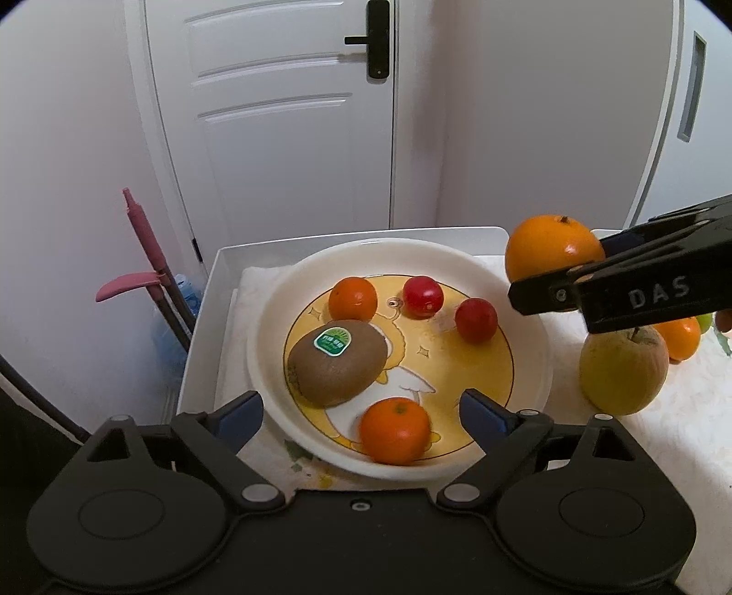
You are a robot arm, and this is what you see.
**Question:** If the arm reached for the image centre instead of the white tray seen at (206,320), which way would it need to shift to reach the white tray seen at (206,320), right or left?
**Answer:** Left.

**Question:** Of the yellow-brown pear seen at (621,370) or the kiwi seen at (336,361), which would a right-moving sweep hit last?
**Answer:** The yellow-brown pear.

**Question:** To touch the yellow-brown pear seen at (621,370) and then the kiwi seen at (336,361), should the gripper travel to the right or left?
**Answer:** Left.

